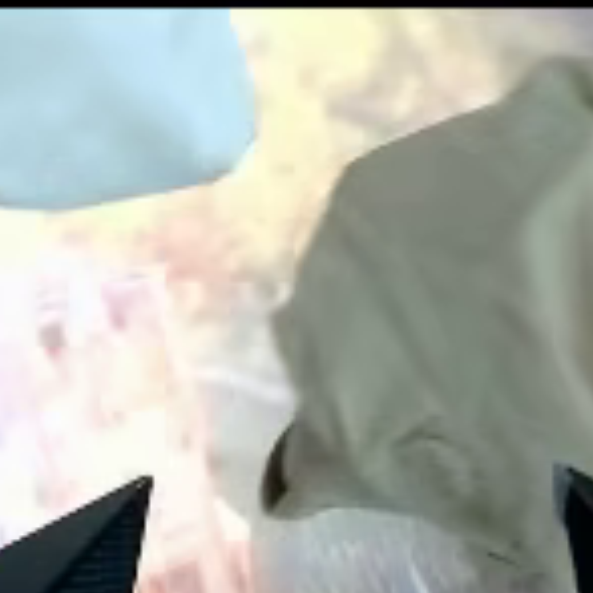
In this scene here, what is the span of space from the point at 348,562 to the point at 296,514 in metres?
0.030

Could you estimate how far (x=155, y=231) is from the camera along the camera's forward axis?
325 mm

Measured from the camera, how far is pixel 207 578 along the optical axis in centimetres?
32.7

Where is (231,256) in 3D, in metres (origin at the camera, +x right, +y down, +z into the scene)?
(-0.022, -0.014, 0.330)

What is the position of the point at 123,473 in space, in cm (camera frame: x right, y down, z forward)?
(-5.7, 5.9, 31.9)

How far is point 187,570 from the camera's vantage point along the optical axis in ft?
1.067

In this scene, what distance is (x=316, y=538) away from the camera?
1.103ft

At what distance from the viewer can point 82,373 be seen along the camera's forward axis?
317 millimetres

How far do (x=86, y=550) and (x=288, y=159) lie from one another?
0.255 m

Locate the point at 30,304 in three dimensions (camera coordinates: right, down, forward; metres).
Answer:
(-0.085, 0.003, 0.314)

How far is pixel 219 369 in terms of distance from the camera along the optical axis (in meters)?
0.327

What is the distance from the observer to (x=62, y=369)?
31.5 centimetres

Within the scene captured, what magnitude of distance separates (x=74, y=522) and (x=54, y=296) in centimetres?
22.3

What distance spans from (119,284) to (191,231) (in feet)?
0.098

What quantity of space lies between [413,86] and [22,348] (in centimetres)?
16.5

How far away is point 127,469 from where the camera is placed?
31.9cm

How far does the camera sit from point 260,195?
1.094 feet
